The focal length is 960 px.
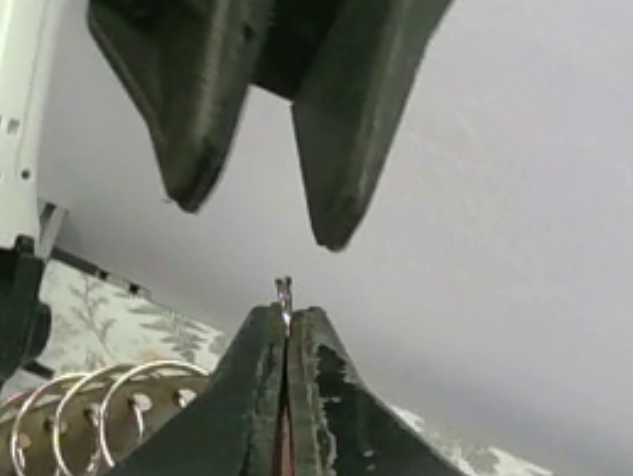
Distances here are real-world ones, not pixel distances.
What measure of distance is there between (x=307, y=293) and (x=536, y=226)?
0.215m

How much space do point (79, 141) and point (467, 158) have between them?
0.332 meters

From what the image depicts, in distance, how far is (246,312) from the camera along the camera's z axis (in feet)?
2.946

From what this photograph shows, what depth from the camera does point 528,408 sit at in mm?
970

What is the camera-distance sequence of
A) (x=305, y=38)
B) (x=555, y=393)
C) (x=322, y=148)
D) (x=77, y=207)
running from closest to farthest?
(x=322, y=148) < (x=305, y=38) < (x=77, y=207) < (x=555, y=393)

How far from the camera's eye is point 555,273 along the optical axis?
2.922 ft

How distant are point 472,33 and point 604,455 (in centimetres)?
48.4

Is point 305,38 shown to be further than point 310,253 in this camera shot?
No

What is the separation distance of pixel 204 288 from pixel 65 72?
0.234m

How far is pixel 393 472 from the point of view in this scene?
0.085 metres

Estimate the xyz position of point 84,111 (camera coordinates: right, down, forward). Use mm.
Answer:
(-195, -107, 802)

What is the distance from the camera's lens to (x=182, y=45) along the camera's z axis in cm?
18.4

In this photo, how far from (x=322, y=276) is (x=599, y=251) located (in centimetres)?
25.3

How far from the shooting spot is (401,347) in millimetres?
927

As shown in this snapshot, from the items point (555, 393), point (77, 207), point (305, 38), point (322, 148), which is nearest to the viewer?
point (322, 148)

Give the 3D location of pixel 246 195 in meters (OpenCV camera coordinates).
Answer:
(-0.061, -0.038, 0.842)

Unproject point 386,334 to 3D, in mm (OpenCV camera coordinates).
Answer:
(66, 92, 920)

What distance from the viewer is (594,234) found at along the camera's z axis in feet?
2.854

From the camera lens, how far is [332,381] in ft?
0.360

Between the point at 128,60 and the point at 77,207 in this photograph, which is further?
the point at 77,207

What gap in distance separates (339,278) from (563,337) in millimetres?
225

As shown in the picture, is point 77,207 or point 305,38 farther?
point 77,207

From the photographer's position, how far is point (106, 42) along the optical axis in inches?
8.09
